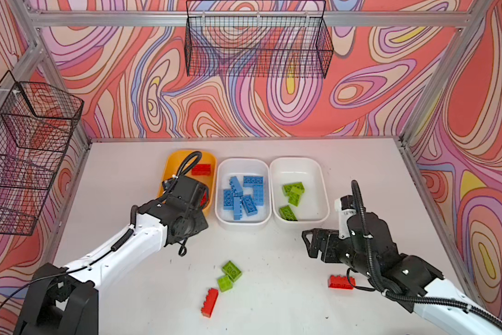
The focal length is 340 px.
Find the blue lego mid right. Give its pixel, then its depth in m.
(248, 181), 1.088 m
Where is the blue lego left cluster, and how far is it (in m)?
(228, 195), 1.050 m
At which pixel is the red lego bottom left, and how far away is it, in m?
(209, 301), 0.838 m
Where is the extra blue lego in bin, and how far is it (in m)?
(259, 190), 1.078 m
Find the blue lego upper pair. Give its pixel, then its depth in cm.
(236, 186), 107.8 cm
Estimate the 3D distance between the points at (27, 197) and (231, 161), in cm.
57.6
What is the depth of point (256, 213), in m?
1.03
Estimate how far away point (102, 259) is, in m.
0.49
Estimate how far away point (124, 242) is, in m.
0.53
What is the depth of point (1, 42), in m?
0.84
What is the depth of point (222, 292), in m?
0.88
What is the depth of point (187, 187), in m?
0.69
